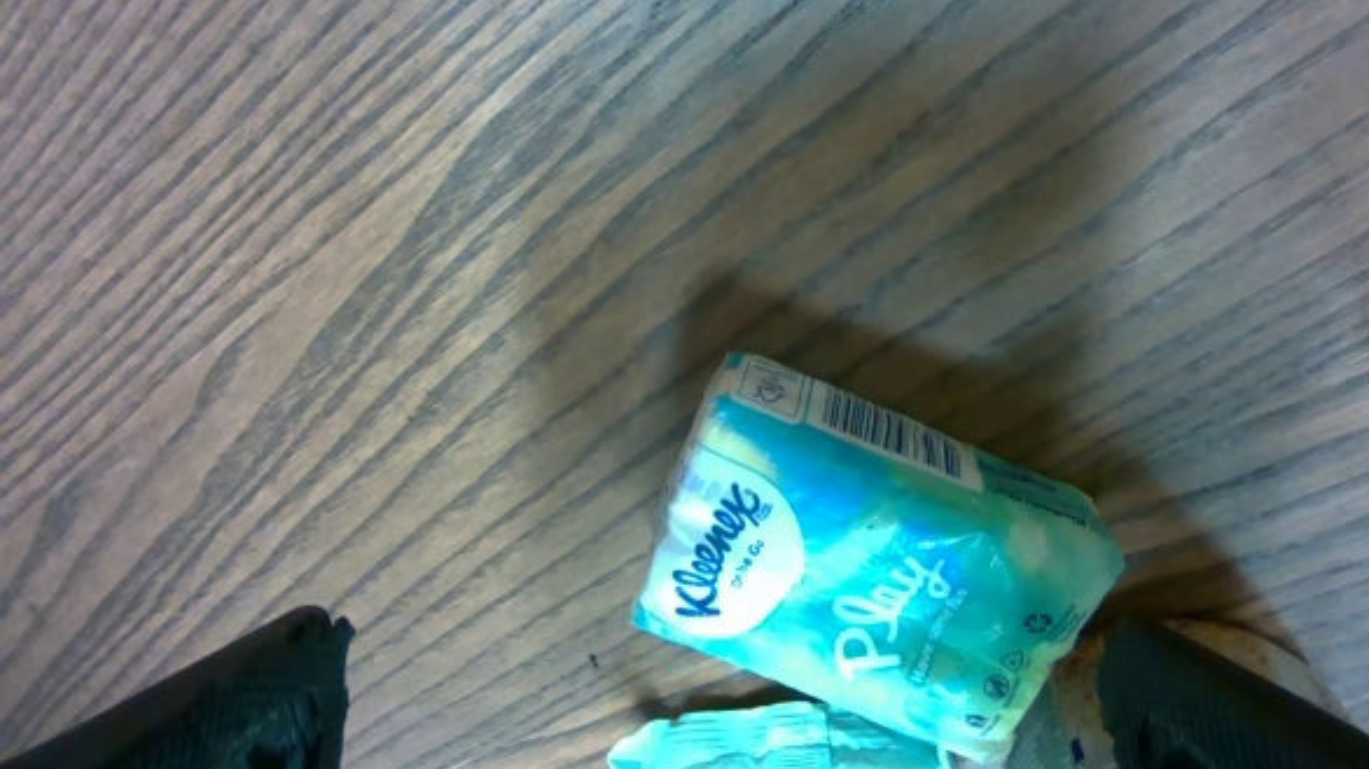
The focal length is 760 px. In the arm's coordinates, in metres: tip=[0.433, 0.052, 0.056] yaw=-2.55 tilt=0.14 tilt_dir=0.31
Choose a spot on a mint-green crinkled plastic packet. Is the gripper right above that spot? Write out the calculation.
Mint-green crinkled plastic packet: pixel (879, 566)
Spot straight below the gripper: (768, 504)
Error right in the picture ≈ 0.019 m
Error up in the picture ≈ -0.010 m
Picture right, in the arm's axes = (cos(yaw), sin(yaw)) = (cos(-2.55), sin(-2.55)) = (-0.830, -0.558)
Picture up, in the arm's axes = (-sin(yaw), cos(yaw)) = (0.558, -0.830)
Move = error right × picture right + error up × picture up = 0.019 × (-0.830, -0.558) + (-0.010) × (0.558, -0.830) = (-0.021, -0.002) m
New position = tip + move = (0.433, 0.052) + (-0.021, -0.002) = (0.412, 0.050) m
Length of the move = √((-0.021)² + (-0.002)²) = 0.021 m
Lined up (within 0.02 m)? 0.021 ≥ 0.02, so no
